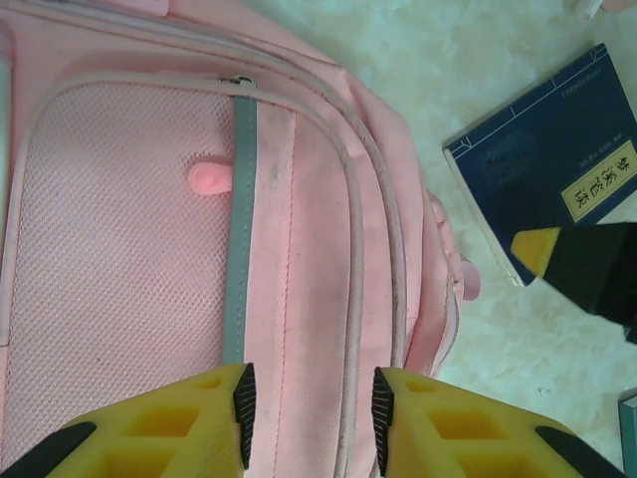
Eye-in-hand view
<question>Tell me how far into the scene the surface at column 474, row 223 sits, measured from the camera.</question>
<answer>31.6 cm.</answer>
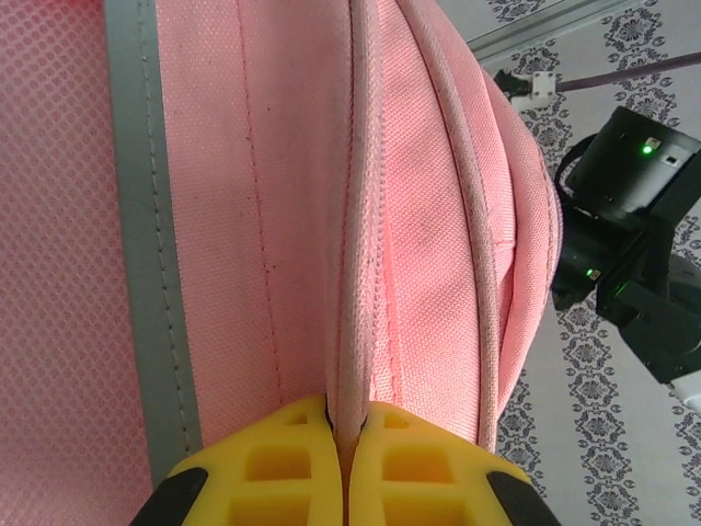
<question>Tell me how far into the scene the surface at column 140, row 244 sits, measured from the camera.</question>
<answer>9.0 cm.</answer>
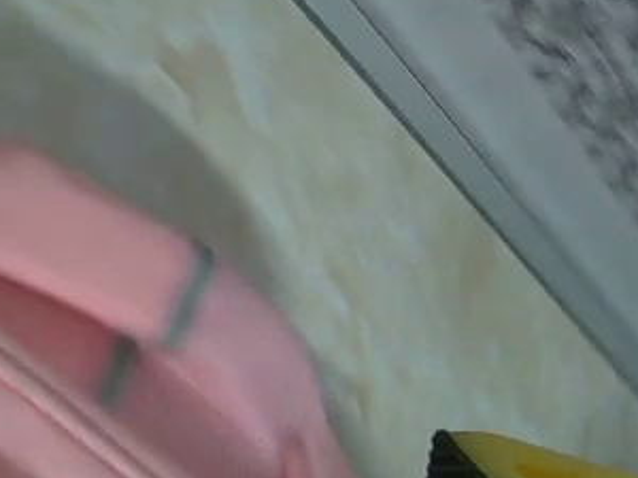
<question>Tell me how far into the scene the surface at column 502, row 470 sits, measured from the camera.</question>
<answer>8.4 cm.</answer>
